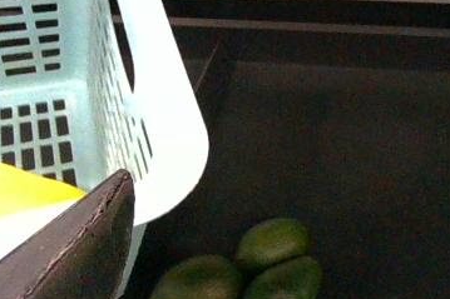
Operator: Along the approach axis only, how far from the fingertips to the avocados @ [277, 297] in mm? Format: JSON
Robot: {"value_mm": 220}
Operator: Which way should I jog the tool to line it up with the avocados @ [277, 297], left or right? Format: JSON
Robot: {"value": "left"}
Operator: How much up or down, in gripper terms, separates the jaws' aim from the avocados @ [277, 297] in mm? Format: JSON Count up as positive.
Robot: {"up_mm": -332}
